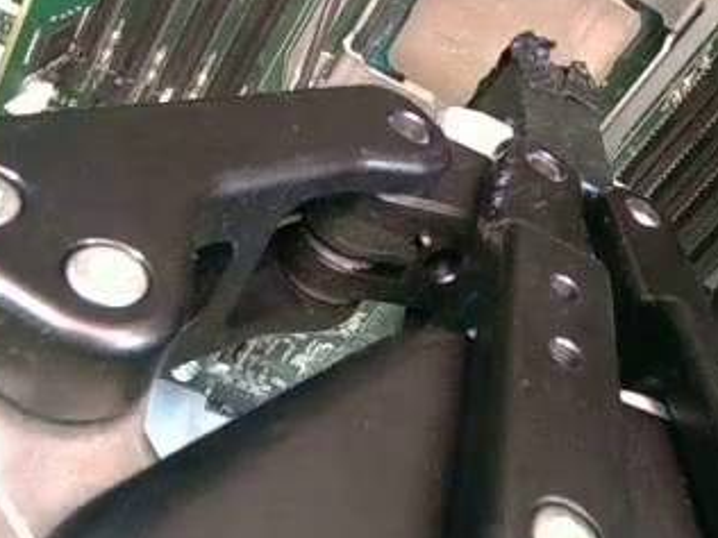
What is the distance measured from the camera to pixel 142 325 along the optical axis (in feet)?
0.232

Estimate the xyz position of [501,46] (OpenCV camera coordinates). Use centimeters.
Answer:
(3.0, -4.7, 18.4)

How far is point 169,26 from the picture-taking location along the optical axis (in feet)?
0.632

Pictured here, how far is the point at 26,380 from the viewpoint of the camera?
71mm

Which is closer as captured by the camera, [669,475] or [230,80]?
[669,475]

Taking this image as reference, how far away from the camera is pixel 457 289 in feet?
0.344

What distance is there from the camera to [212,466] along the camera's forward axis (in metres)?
0.067

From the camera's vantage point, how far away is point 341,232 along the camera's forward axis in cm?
10.9

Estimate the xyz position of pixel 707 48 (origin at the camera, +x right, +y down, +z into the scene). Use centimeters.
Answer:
(7.6, -4.8, 18.7)

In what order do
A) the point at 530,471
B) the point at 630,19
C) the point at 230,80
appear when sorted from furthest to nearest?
the point at 230,80 → the point at 630,19 → the point at 530,471

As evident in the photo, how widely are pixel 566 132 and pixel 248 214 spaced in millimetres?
61

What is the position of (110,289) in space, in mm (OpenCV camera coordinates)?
(-19, 1, 72)

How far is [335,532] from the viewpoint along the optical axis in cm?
6.6

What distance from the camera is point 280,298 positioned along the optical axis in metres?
0.109

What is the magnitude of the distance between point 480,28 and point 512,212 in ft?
0.288

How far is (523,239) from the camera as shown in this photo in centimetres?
9.5

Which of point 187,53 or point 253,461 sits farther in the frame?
point 187,53

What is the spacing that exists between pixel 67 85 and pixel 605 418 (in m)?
0.159

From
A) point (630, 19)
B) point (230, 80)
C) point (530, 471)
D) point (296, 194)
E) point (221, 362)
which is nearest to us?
point (530, 471)

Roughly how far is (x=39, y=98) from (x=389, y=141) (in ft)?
0.358

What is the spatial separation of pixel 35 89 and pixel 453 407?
0.458 feet

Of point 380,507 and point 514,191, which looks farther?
point 514,191

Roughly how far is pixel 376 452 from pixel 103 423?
2.1 cm
